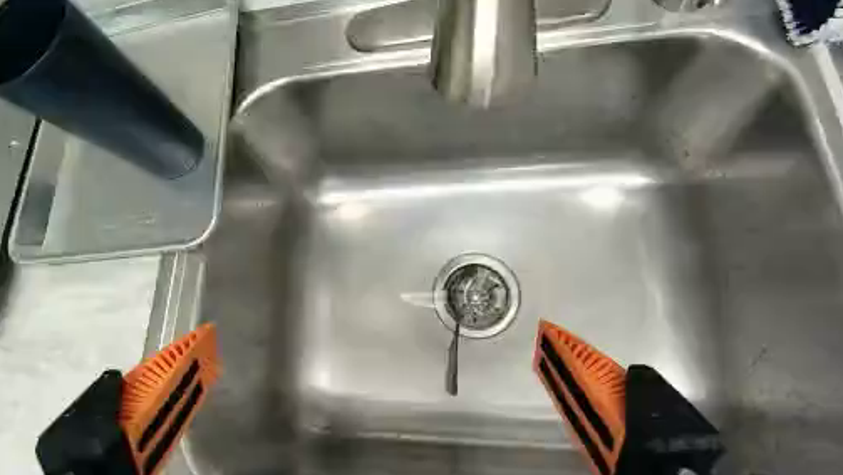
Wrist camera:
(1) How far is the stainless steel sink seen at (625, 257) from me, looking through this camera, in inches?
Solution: 19.2 in
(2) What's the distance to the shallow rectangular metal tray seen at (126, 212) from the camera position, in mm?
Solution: 412 mm
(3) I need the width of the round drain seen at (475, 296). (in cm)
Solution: 10.7 cm
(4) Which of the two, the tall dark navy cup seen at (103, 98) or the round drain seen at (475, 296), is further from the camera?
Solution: the round drain
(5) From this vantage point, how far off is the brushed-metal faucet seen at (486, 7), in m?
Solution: 0.175 m
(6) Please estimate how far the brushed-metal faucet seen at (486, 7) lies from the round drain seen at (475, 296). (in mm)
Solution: 393 mm
